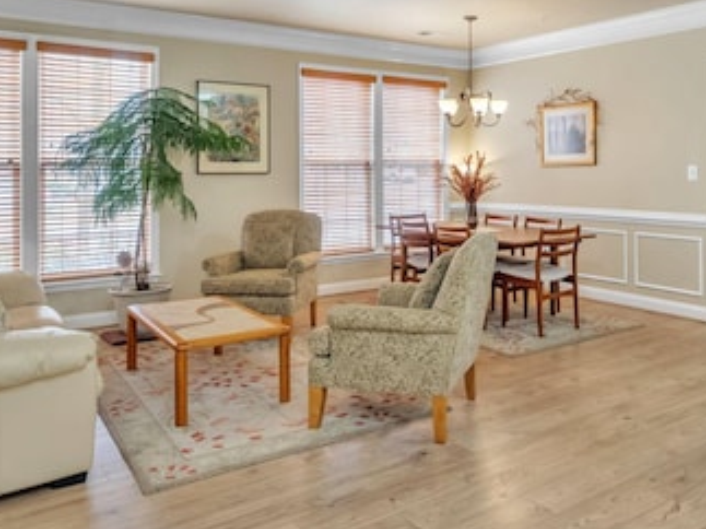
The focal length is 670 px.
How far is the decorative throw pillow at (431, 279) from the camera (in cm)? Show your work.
Edges: (447, 252), (420, 308)
Real size ≈ 32.6 cm
Size in the image = √((447 − 420)² + (308 − 252)²) = 62 px
Depth = focal length × real size / size in the image = 670 × 32.6 / 62 = 352.3 cm
